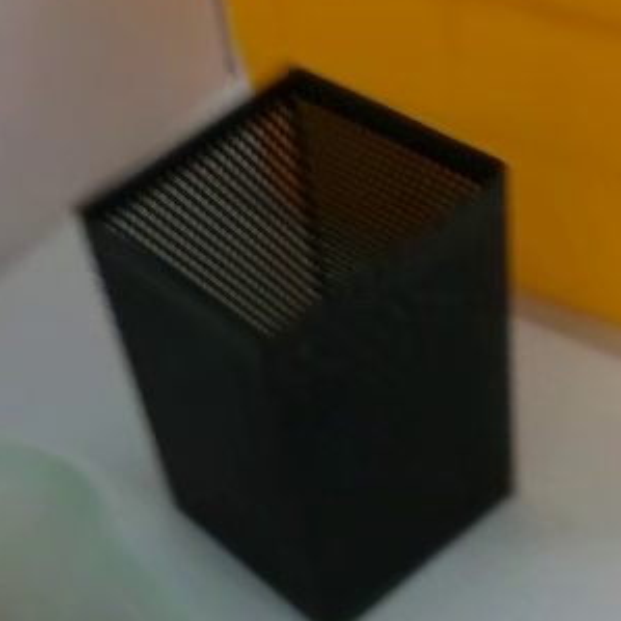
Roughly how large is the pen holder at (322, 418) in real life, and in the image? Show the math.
True span: about 12.7 cm
Edges: (205, 127), (467, 530)
Span in pixels = sqrt((467 - 205)^2 + (530 - 127)^2) = 481 px
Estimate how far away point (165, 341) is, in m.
0.297
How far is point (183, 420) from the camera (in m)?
0.318
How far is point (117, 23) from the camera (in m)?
0.460
